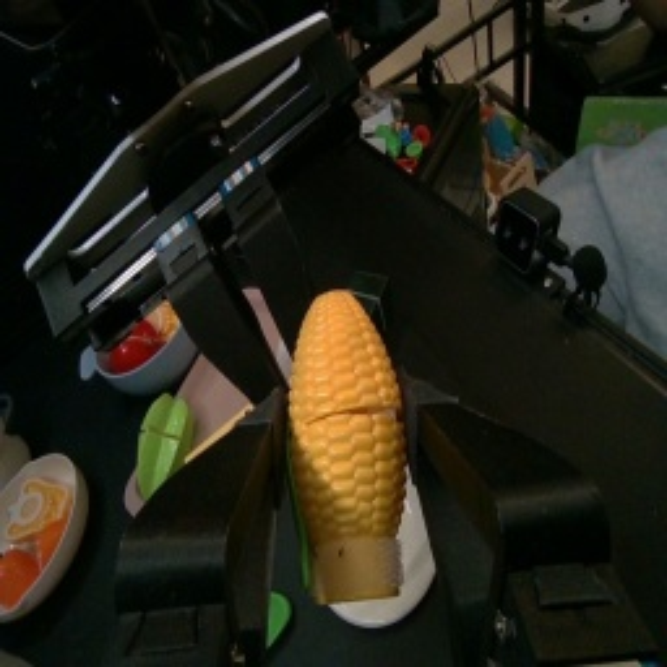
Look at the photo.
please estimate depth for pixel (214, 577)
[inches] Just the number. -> 2.7
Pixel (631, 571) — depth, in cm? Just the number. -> 23.9
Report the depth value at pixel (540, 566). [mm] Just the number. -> 72
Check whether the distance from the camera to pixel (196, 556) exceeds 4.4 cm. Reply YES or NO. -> YES.
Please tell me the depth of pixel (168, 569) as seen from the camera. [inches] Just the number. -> 2.7
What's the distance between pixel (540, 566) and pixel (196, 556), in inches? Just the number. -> 2.4
